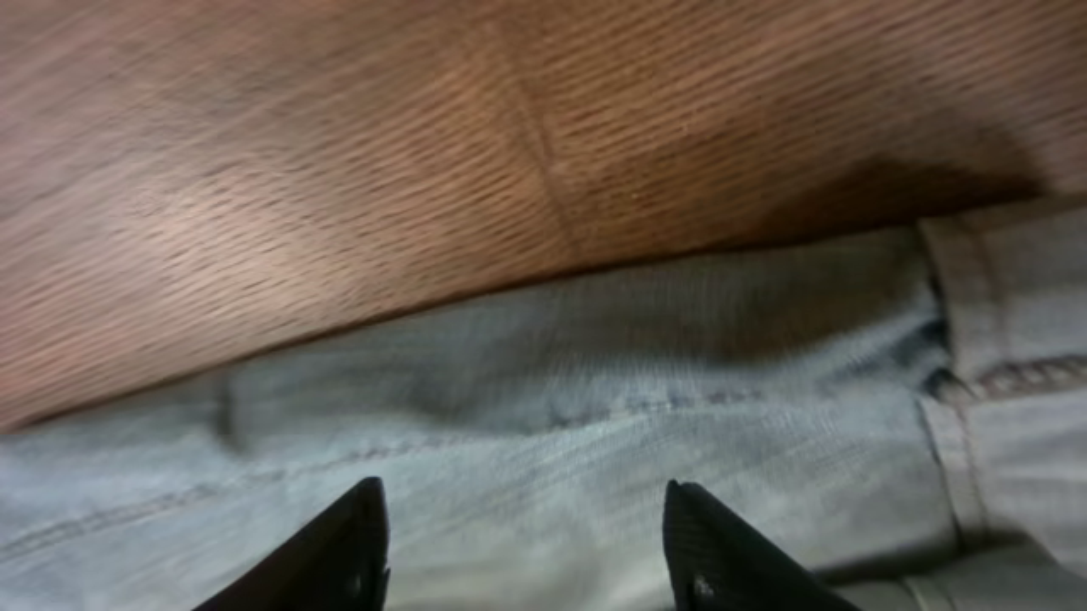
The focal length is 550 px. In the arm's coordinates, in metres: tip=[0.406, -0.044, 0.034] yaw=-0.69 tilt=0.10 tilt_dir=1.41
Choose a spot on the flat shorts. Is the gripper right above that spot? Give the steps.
Flat shorts: at (561, 408)
Spot straight below the gripper: (547, 389)
Error right in the picture ≈ 0.003 m
Error up in the picture ≈ -0.005 m
Picture right, in the arm's axes = (cos(yaw), sin(yaw)) = (cos(-0.69), sin(-0.69)) = (0.771, -0.637)
Picture up, in the arm's axes = (-sin(yaw), cos(yaw)) = (0.637, 0.771)
Move = error right × picture right + error up × picture up = 0.003 × (0.771, -0.637) + (-0.005) × (0.637, 0.771) = (-0.001, -0.006) m
Goal = tip + move = (0.406, -0.044) + (-0.001, -0.006) = (0.405, -0.050) m
Distance to move = √((-0.001)² + (-0.006)²) = 0.006 m
Lined up (within 0.02 m)? 0.006 < 0.02, so yes
